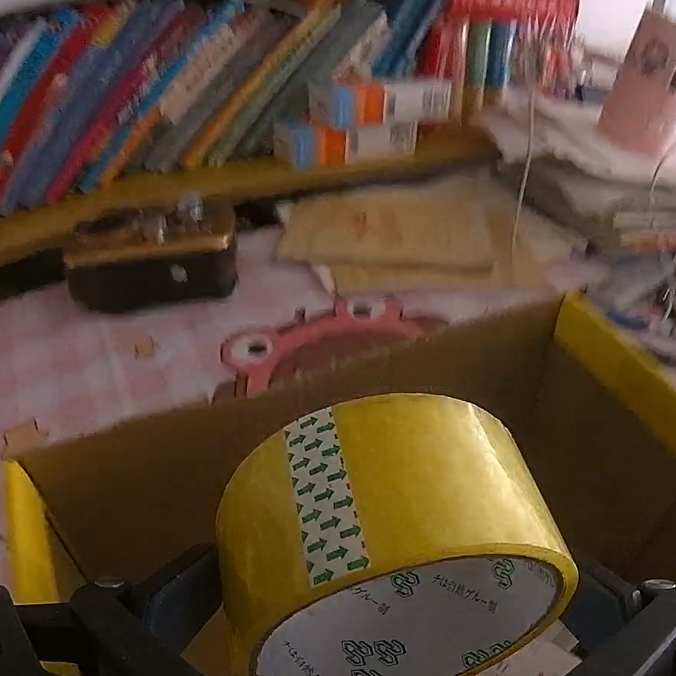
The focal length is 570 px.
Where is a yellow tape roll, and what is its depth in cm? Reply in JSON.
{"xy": [389, 521], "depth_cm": 9.8}
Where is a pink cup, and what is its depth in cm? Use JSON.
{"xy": [652, 87], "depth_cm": 45.4}
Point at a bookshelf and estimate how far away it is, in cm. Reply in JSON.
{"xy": [176, 102], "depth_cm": 45.2}
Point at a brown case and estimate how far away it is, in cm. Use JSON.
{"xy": [153, 266], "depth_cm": 37.3}
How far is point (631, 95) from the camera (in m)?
0.477
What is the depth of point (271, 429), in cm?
19.9
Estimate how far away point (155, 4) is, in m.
0.375
